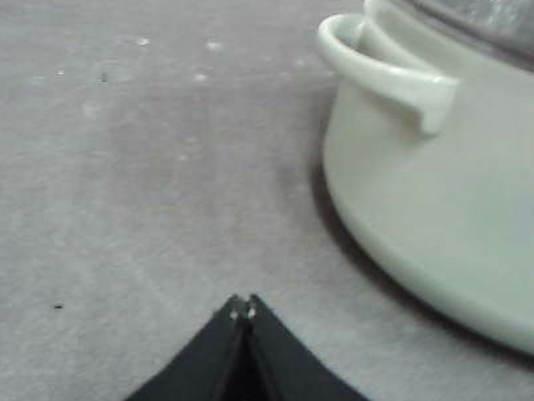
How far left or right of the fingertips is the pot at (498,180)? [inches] right by 3.9 in
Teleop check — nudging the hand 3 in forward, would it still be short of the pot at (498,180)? yes
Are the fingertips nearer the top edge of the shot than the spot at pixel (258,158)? no
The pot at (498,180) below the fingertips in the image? no
